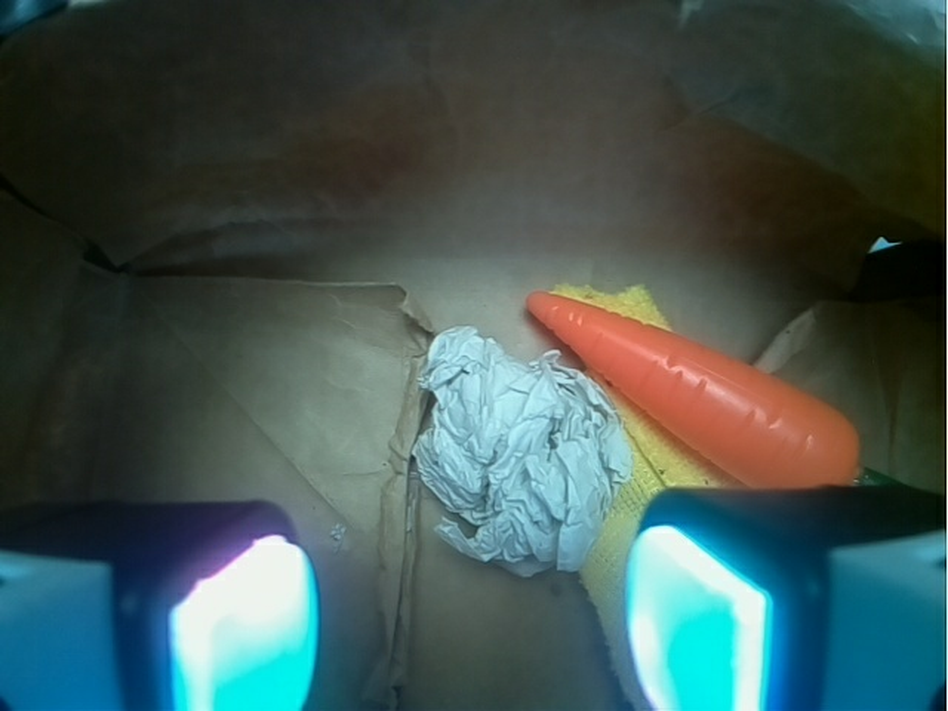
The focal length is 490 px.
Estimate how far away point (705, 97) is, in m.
0.111
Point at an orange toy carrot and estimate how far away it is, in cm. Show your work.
Pixel: (768, 433)
Edges: (531, 311), (853, 478)
Size in the image = sqrt((853 - 531)^2 + (478 - 311)^2) = 363 px
Real size ≈ 9.5 cm
Distance = focal length * real size / size in the image = 490 * 9.5 / 363 = 12.8 cm
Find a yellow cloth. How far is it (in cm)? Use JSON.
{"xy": [667, 462], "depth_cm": 13.9}
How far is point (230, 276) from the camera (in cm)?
14.7
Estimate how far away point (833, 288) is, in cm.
15.8
